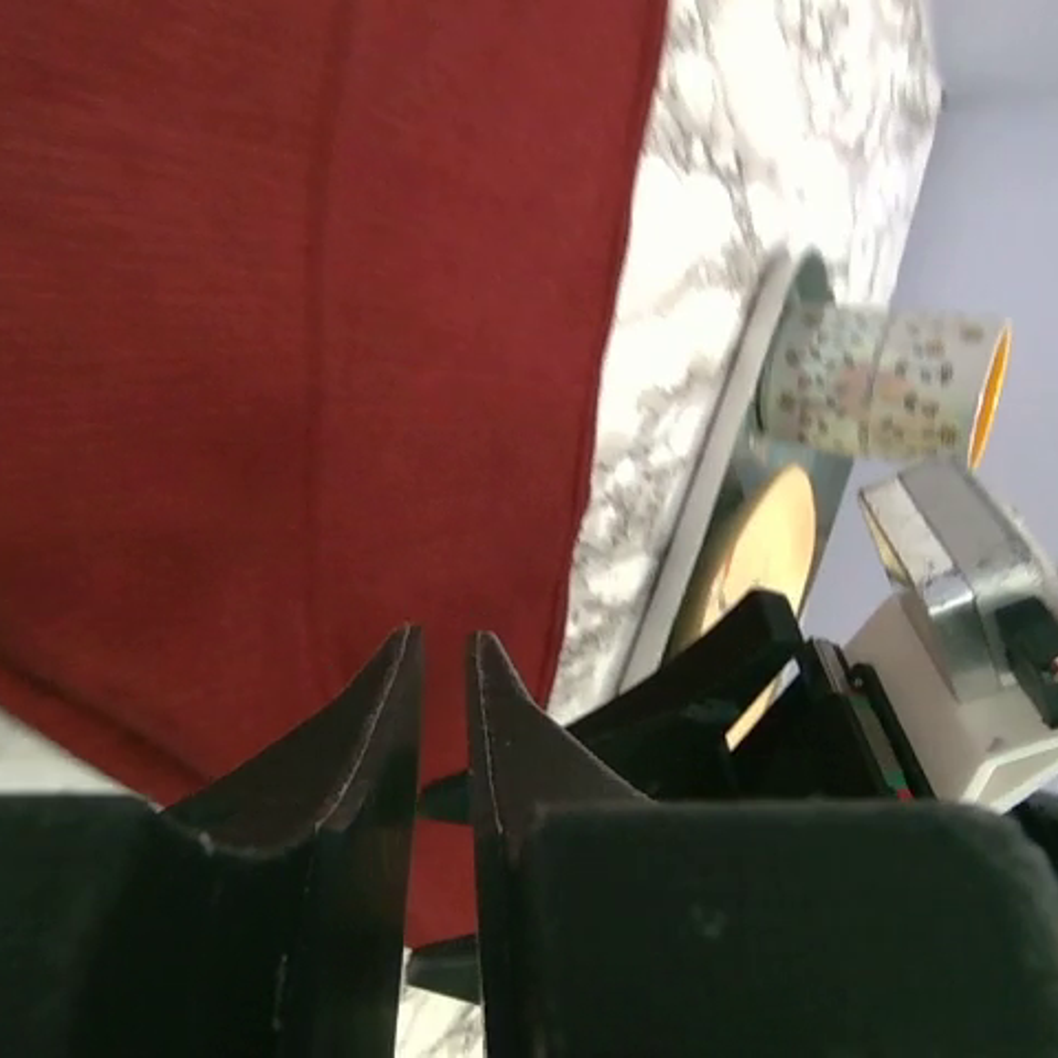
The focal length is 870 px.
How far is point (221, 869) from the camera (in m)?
0.043
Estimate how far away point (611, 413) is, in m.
0.384
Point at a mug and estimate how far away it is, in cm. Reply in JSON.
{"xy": [878, 384], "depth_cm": 47.5}
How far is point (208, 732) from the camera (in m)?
0.226
